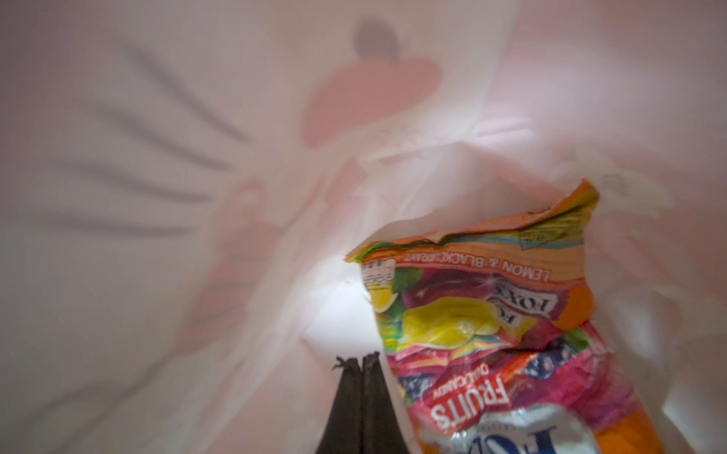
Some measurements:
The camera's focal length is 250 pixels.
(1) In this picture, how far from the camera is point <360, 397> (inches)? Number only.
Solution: 2.8
